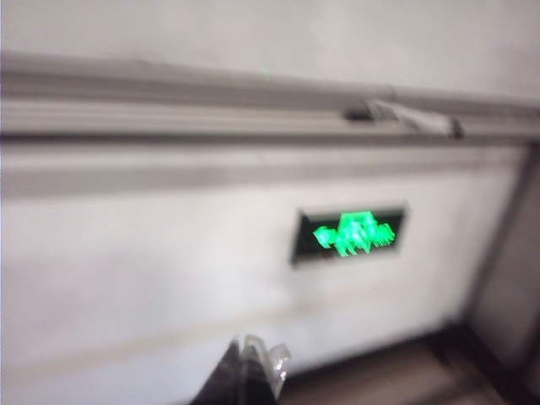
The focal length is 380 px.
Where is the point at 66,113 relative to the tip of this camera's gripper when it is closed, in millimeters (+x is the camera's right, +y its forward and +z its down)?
(-182, 254, -120)

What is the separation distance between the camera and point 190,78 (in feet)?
1.26

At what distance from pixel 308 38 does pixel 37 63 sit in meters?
0.27

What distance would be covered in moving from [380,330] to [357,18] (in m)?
0.99

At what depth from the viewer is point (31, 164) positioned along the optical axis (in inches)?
17.49

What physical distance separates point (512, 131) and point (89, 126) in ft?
1.85

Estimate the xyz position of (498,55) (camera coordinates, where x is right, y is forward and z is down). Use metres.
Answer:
(0.332, 0.577, -0.223)

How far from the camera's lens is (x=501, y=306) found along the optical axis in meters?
1.34

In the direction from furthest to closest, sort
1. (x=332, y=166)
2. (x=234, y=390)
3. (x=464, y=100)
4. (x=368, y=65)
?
(x=332, y=166) > (x=464, y=100) > (x=368, y=65) > (x=234, y=390)

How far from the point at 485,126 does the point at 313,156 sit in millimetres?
264

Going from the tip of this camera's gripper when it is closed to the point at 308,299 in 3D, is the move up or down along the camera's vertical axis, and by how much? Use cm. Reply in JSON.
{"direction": "down", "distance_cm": 19.1}

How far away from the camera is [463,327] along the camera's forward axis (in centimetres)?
149.1

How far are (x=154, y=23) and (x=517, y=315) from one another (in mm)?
1415

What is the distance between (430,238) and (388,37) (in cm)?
70.0

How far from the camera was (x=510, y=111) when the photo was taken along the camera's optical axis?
2.118 ft

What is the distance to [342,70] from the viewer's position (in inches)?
18.38

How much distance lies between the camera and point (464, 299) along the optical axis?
137.5cm

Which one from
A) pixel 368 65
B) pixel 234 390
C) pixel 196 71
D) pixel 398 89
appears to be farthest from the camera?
pixel 398 89

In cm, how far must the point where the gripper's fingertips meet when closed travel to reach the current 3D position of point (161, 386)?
81.5

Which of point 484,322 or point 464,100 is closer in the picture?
point 464,100

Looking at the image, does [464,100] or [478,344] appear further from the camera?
[478,344]

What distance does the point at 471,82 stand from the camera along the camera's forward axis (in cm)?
58.0

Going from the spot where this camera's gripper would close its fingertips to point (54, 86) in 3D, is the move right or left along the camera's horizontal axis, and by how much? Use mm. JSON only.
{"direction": "left", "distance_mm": 186}

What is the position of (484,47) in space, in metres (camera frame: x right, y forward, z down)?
(0.300, 0.557, -0.226)

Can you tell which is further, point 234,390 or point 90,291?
point 90,291

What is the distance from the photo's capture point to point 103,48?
0.34m

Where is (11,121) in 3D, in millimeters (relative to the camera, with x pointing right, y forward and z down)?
(-229, 332, -71)
